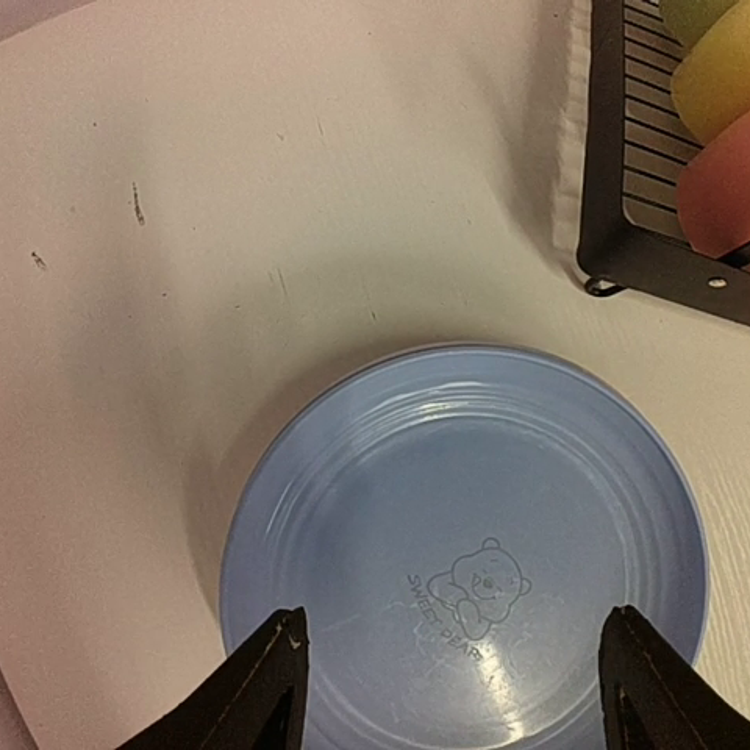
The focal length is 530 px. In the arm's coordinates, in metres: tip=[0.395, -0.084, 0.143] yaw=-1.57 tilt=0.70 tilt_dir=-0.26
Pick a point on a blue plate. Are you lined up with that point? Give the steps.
Blue plate: at (458, 511)
Where the gripper would land if lowered vertically: (397, 563)
Error right in the image ≈ 0.024 m
Error up in the image ≈ 0.021 m
Image right, in the arm's axes = (cos(yaw), sin(yaw)) = (cos(-1.57), sin(-1.57)) = (0.001, -1.000)
Image up, in the arm's axes = (-sin(yaw), cos(yaw)) = (1.000, 0.001)
Move = error right · image right + error up · image up = 0.024 · (0.001, -1.000) + 0.021 · (1.000, 0.001) = (0.021, -0.024) m
Target = tip + move = (0.395, -0.084) + (0.021, -0.024) = (0.416, -0.108) m
Length of the move = √(0.021² + (-0.024)²) = 0.032 m
Lined up (within 0.02 m)? 0.032 ≥ 0.02, so no
